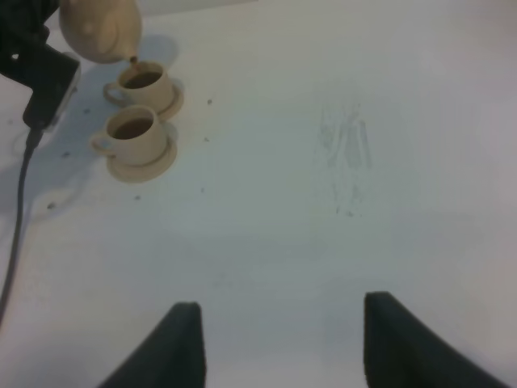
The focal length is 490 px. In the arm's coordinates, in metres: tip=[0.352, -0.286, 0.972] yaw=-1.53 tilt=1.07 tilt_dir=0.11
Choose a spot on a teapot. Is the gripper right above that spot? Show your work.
Teapot: pixel (100, 29)
Where the gripper would land: below the image
Offset right in the image ≈ -0.179 m
Offset up in the image ≈ 0.382 m
Image right, in the arm's axes = (cos(yaw), sin(yaw)) = (cos(-1.53), sin(-1.53)) = (0.041, -0.999)
Image up, in the arm's axes = (-sin(yaw), cos(yaw)) = (0.999, 0.041)
Move = offset right × image right + offset up × image up = -0.179 × (0.041, -0.999) + 0.382 × (0.999, 0.041) = (0.374, 0.194) m
Target = tip + move = (0.352, -0.286) + (0.374, 0.194) = (0.726, -0.092) m
Distance to move = √(0.374² + 0.194²) = 0.421 m
Lined up (within 0.02 m)? 0.421 ≥ 0.02, so no
